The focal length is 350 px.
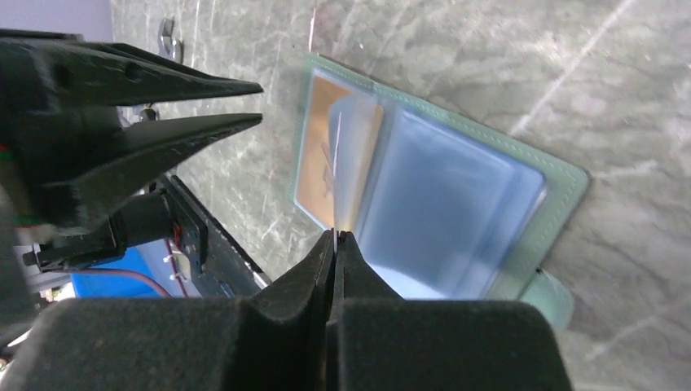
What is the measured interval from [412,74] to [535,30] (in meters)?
0.055

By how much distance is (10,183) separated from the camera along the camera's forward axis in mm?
117

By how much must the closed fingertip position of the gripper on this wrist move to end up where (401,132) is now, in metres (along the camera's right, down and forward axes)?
(0.029, -0.048, 0.017)

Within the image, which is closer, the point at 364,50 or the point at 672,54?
the point at 672,54

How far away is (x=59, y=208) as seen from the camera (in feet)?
0.414

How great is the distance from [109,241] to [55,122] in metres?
0.309

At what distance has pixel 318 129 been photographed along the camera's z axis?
221 millimetres

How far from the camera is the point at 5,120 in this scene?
0.110m

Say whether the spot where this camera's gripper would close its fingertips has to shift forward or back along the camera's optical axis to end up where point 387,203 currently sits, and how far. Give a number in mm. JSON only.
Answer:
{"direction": "forward", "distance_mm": 34}

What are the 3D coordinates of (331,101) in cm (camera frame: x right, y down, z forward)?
(-1.2, -5.4, 20.6)

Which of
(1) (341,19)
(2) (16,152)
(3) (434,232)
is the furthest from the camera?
(1) (341,19)

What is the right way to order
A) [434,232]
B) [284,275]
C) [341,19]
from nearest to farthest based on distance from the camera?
[284,275], [434,232], [341,19]

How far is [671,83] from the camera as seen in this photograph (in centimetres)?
10.1

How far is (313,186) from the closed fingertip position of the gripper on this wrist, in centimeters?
9.3

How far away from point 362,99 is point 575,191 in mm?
108

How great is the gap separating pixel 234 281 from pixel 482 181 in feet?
1.018

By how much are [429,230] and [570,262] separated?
59 millimetres

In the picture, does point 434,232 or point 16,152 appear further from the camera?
point 434,232

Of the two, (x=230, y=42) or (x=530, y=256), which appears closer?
(x=530, y=256)

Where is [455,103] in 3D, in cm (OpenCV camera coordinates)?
(4.4, -3.9, 15.1)

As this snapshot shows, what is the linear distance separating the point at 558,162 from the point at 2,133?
184 mm

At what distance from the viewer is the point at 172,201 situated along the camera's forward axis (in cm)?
44.3

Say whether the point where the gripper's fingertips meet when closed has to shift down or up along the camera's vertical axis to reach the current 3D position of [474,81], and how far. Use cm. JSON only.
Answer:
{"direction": "up", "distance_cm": 6.4}

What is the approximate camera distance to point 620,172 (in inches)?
4.45

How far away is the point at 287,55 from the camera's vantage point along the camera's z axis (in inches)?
9.08

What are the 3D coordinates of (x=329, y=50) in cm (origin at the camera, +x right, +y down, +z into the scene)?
(-1.3, -8.1, 20.1)

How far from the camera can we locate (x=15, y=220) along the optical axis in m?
0.123
